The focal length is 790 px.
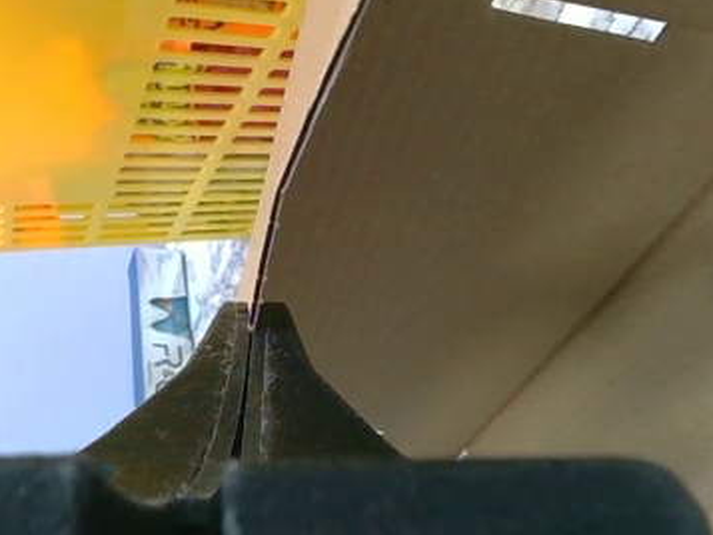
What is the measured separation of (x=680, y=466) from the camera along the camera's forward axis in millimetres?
199

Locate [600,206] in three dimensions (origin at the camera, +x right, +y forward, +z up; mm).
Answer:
(55, 184, 14)

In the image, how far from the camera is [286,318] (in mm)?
137

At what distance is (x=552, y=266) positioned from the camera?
19.9 centimetres

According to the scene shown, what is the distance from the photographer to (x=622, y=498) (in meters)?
0.034

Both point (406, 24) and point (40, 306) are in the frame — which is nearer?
point (406, 24)

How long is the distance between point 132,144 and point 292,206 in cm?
22.7

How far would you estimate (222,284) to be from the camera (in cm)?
62.5

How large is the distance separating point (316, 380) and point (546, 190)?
89mm

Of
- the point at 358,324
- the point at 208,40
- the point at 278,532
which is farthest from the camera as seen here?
the point at 208,40

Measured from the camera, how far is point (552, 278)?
0.669 feet

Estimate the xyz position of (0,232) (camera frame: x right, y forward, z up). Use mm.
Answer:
(-201, 427, 19)

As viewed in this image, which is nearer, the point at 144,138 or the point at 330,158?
the point at 330,158

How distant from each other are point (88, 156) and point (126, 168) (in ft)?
0.085

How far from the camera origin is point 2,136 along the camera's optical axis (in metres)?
0.330

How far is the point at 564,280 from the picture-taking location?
0.677ft

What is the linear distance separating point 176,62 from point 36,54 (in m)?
0.054

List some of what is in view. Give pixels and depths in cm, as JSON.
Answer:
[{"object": "cardboard", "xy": [584, 136], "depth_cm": 16.3}]
